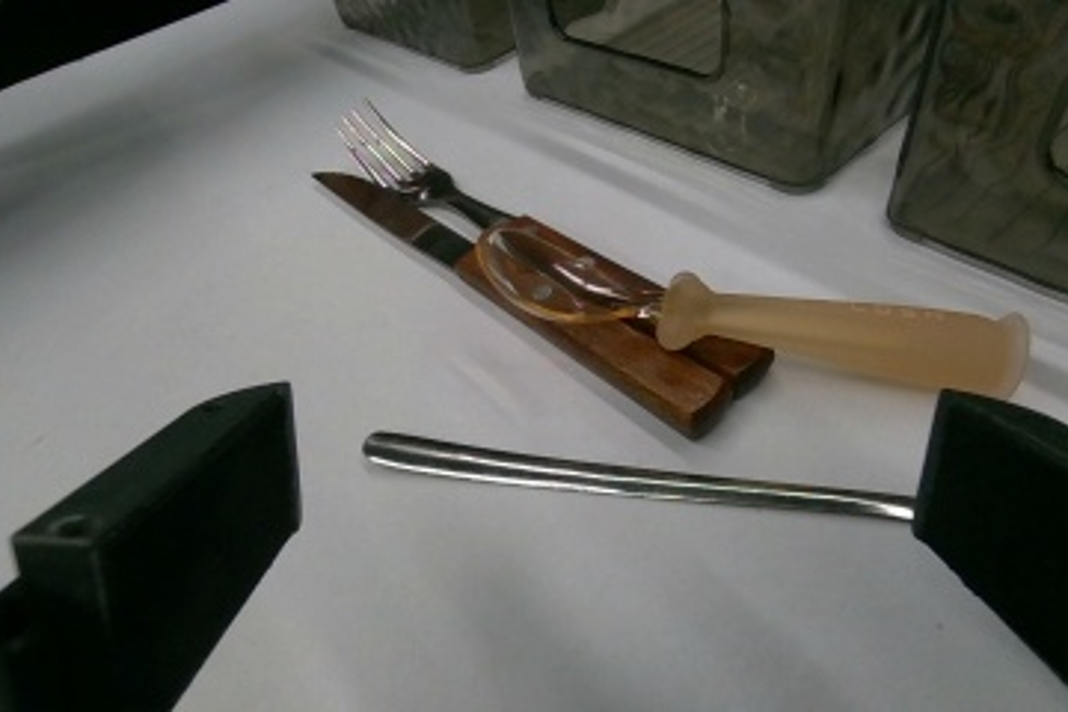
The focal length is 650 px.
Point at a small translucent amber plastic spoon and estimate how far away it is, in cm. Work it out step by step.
Pixel: (909, 345)
Edges: (486, 270), (1024, 363)
Size in the image = √((1024 − 486)² + (363 − 270)²) = 546 px
True size ≈ 13.3 cm
Distance from the camera = focal length × true size ÷ size in the image = 650 × 13.3 ÷ 546 = 15.8 cm
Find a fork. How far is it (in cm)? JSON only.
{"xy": [393, 161], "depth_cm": 27.2}
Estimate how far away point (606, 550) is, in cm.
14.1
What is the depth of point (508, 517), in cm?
15.1
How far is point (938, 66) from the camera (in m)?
0.156
